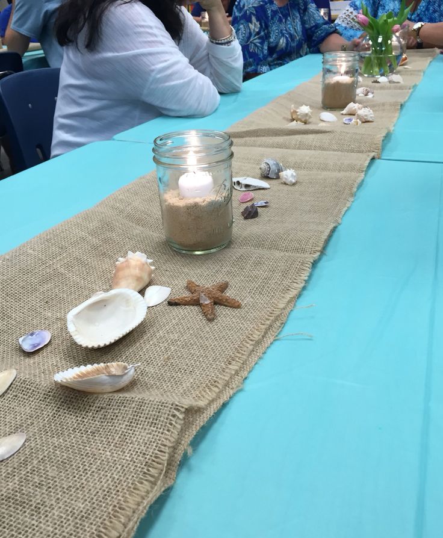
Of the dried starfish and the second mason jar @ 195,189, the one you would call bigger is the second mason jar.
To grasp the second mason jar @ 195,189, the gripper must open about 2.9 inches.
The 3D distance between the second mason jar @ 195,189 and the dried starfish @ 206,298 comes to 5.2 inches.
